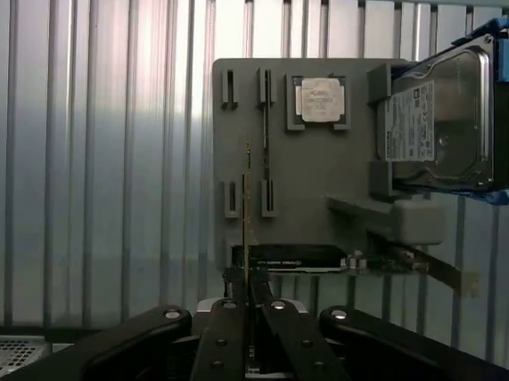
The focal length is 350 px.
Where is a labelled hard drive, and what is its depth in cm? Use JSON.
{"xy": [442, 122], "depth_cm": 25.5}
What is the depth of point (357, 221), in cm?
35.9
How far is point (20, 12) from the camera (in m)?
0.350
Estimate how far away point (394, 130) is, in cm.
31.9
